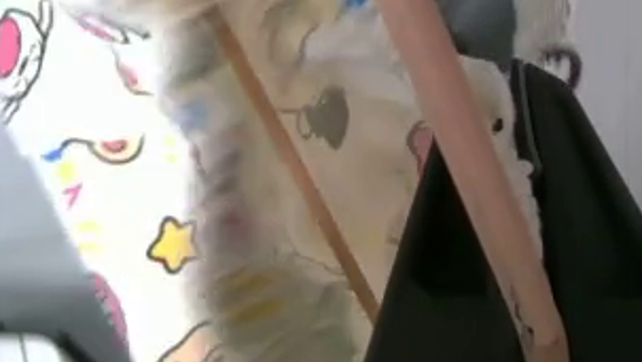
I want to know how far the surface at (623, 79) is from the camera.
1317 millimeters
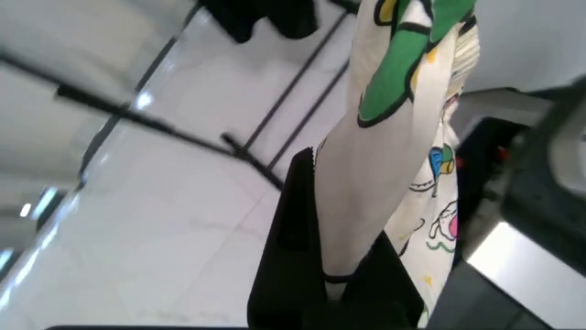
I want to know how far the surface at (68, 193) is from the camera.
1523 millimeters
